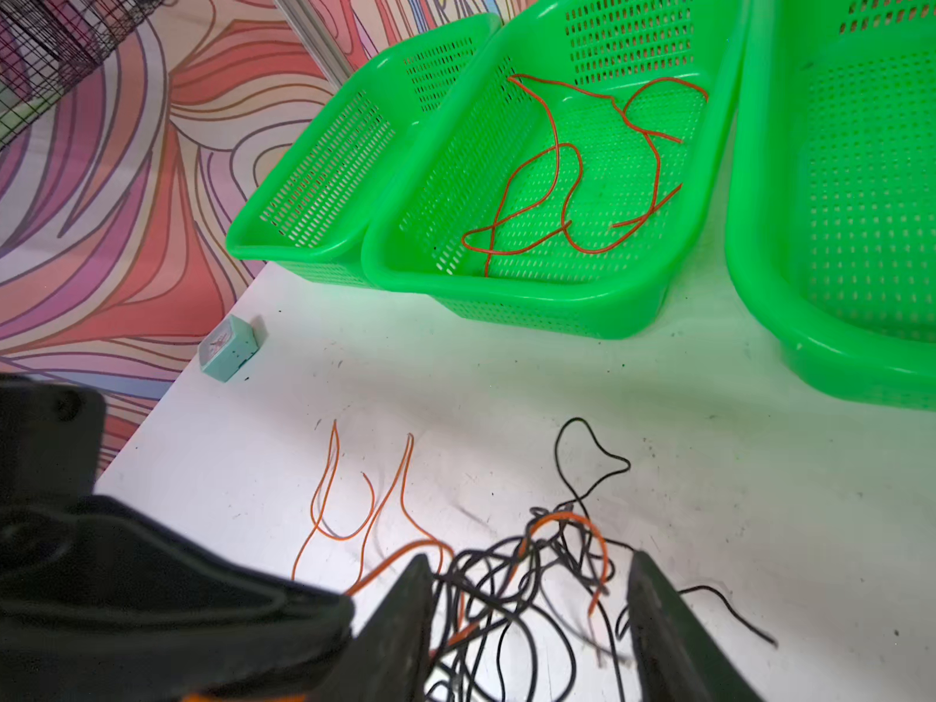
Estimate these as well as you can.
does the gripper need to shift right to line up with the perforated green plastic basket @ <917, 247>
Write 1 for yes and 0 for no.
1
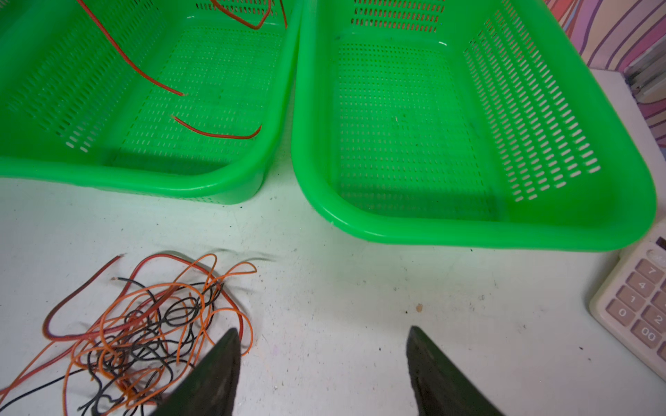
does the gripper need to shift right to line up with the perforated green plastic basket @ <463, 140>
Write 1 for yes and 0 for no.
1
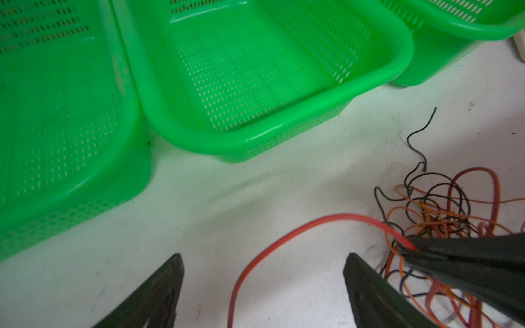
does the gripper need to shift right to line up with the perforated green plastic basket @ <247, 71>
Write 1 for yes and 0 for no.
0
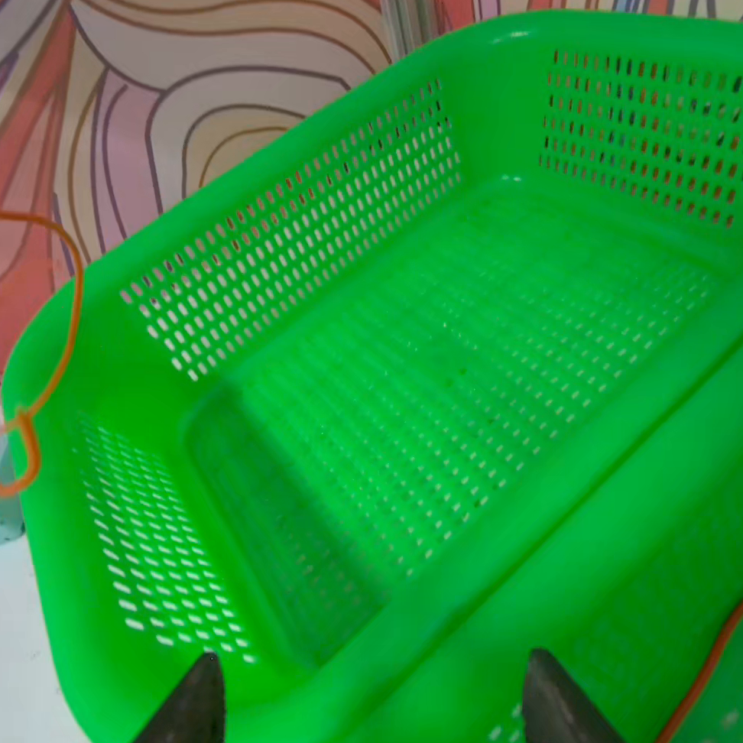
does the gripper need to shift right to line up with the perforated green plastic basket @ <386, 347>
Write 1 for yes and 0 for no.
1
